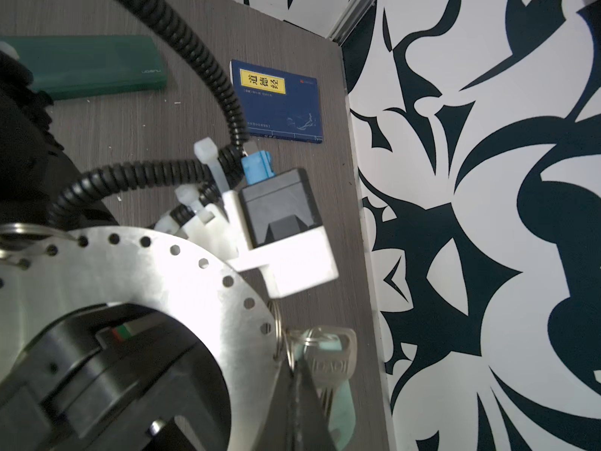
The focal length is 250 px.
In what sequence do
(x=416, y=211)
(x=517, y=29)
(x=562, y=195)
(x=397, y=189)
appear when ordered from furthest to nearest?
(x=397, y=189)
(x=416, y=211)
(x=517, y=29)
(x=562, y=195)

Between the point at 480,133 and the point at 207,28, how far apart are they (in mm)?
508

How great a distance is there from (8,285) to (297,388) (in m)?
0.12

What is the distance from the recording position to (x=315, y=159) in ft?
1.76

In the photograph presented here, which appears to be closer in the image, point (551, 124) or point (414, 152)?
point (551, 124)

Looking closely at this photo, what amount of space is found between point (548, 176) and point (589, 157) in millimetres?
37

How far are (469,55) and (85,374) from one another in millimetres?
560

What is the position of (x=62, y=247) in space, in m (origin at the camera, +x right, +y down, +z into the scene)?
(-0.097, 0.008, 0.099)

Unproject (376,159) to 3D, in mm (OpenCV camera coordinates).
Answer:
(170, -139, 576)

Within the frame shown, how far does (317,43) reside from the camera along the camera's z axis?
0.61 meters

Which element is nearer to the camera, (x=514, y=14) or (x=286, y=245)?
(x=286, y=245)

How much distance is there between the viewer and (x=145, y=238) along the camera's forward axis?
10.1 cm

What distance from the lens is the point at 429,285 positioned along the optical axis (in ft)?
1.53

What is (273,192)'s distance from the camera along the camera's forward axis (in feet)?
0.34

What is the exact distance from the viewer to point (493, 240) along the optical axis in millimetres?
383

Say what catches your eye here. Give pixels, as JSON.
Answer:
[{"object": "keys", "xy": [333, 361]}, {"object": "small split ring", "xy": [288, 351]}, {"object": "pale green tag", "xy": [341, 410]}]

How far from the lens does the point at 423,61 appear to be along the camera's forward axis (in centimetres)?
48.2

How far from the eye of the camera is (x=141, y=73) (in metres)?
0.38
